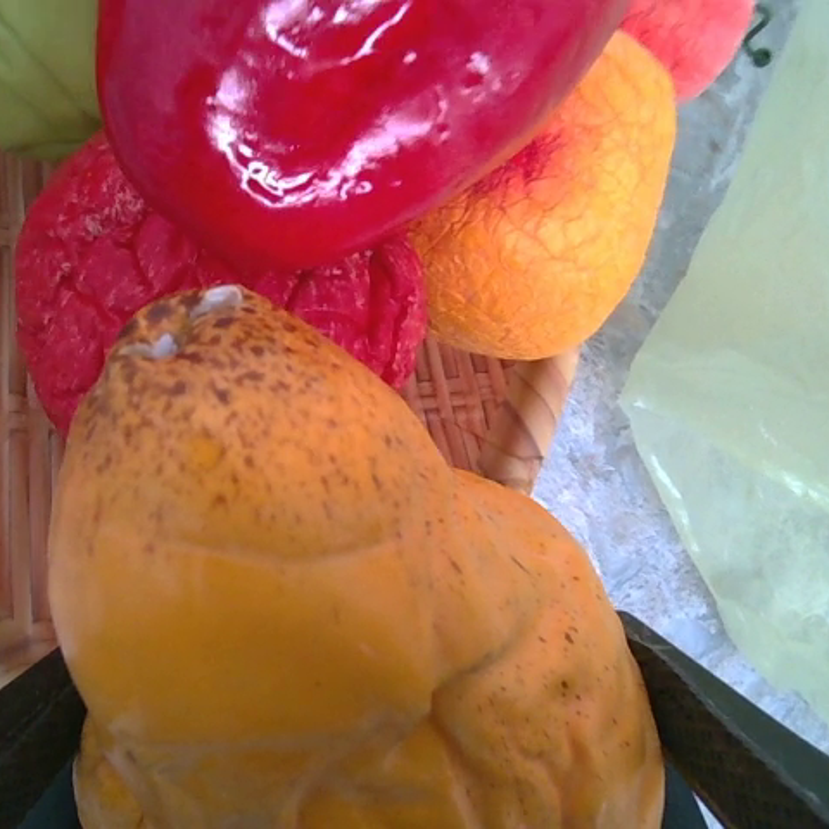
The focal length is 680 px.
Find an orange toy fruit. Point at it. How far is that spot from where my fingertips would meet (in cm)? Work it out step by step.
Where the fingertips would meet: pixel (361, 650), depth ≈ 9.6 cm
Orange toy fruit: pixel (532, 258), depth ≈ 11.5 cm
Ahead = object depth - fingertip depth = 11.5 - 9.6 = 1.9 cm
Right of the fingertips ≈ 2.9 cm
Down from the fingertips ≈ -6.0 cm
Distance = sqrt(ahead^2 + right^2 + down^2) = sqrt(1.9^2 + 2.9^2 + (-6.0)^2) = 6.9 cm
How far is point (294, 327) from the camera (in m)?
0.071
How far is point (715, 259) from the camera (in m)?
0.226
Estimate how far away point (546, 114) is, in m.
0.086
